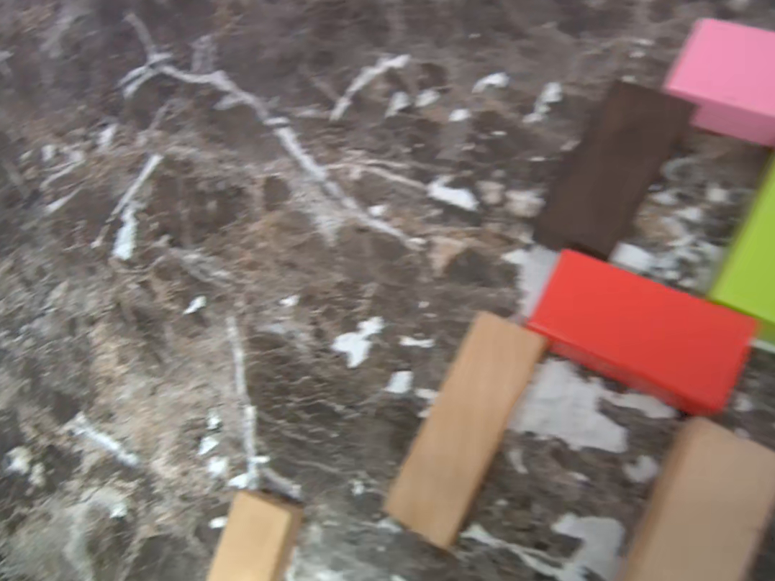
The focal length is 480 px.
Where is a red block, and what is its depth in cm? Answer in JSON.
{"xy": [661, 340], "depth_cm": 15.3}
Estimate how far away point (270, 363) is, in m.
0.208
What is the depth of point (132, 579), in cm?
20.4
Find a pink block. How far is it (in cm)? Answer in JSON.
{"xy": [767, 82], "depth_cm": 16.1}
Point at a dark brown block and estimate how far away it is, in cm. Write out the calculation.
Location: (609, 172)
Edge pixels: (565, 247), (655, 90)
Size in pixels = √((655 - 565)² + (247 - 90)²) = 181 px
Real size ≈ 6.2 cm
Depth = focal length · real size / size in pixels = 480 · 6.2 / 181 = 16.4 cm
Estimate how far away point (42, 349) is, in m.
0.246
